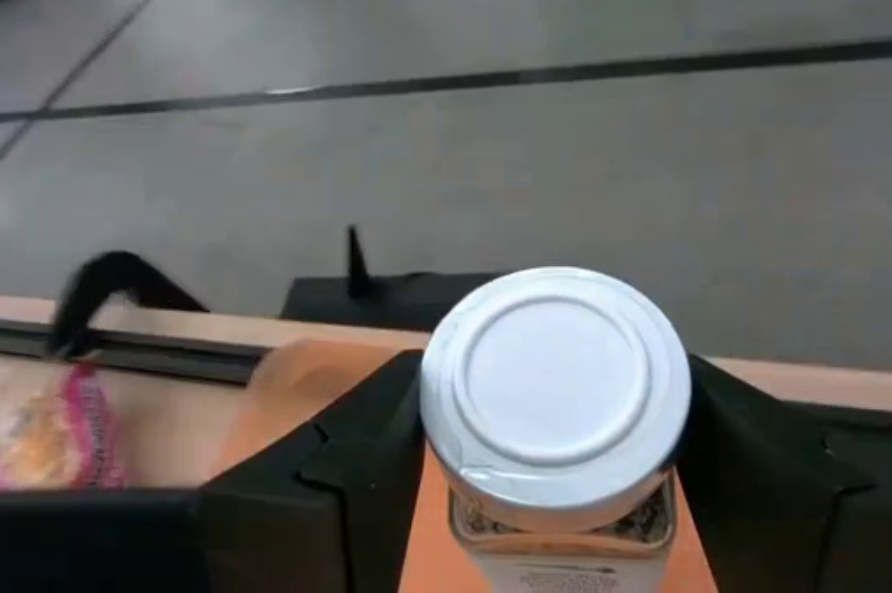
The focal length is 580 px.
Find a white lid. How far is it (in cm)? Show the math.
Location: (557, 389)
Edge pixels: (555, 269), (555, 509)
Size in the image = 509 - 269 = 240 px
True size ≈ 4.0 cm
Distance = focal length · true size / size in the image = 580 · 4.0 / 240 = 9.7 cm
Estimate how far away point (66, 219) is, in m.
2.036
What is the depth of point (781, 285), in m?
1.236
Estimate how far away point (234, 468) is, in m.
0.064
